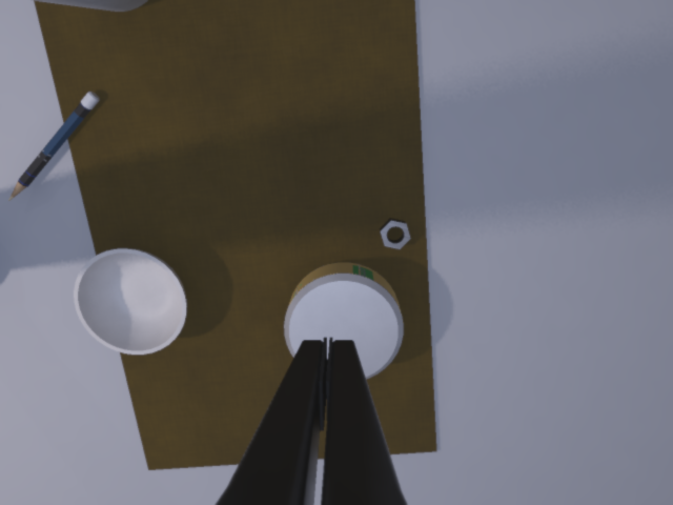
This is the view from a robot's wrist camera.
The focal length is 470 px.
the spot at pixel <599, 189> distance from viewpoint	34 centimetres
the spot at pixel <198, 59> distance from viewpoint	32 centimetres
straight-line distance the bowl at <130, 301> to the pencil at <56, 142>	12 centimetres
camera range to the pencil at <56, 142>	33 centimetres
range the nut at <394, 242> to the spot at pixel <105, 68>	23 centimetres
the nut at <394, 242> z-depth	34 centimetres
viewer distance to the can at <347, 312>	33 centimetres
